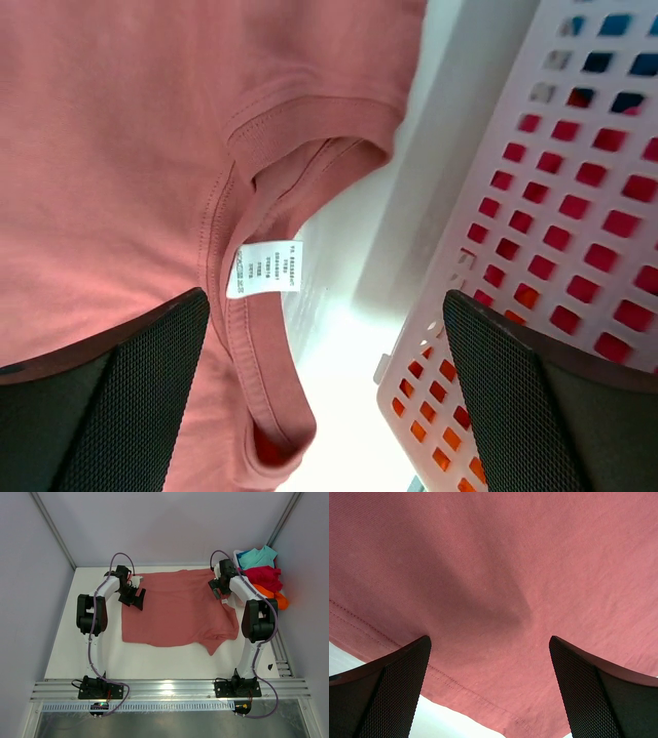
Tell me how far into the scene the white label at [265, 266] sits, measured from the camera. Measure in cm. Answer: 18.8
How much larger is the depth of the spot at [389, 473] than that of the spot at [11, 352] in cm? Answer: 16.2
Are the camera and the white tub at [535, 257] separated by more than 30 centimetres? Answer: no
